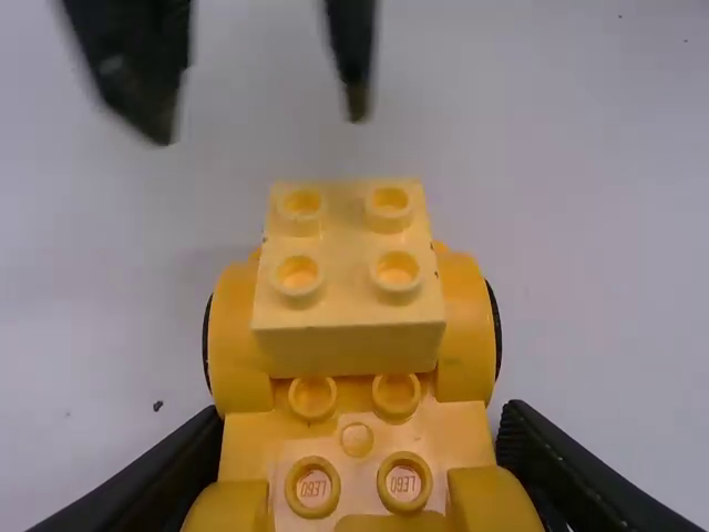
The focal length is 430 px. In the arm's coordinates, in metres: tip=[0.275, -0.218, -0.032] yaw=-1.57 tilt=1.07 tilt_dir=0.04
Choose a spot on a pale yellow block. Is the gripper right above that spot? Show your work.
Pale yellow block: pixel (349, 349)
Going straight down, the gripper lands at: (366, 427)
Offset right in the image ≈ -0.001 m
Offset up in the image ≈ 0.006 m
Image right, in the arm's axes = (cos(yaw), sin(yaw)) = (cos(-1.57), sin(-1.57)) = (0.001, -1.000)
Image up, in the arm's axes = (-sin(yaw), cos(yaw)) = (1.000, 0.001)
Move = offset right · image right + offset up · image up = -0.001 · (0.001, -1.000) + 0.006 · (1.000, 0.001) = (0.006, 0.001) m
Target = tip + move = (0.275, -0.218) + (0.006, 0.001) = (0.281, -0.217) m
Length of the move = √(0.006² + 0.001²) = 0.006 m
Lined up (within 0.02 m)? 0.006 < 0.02, so yes
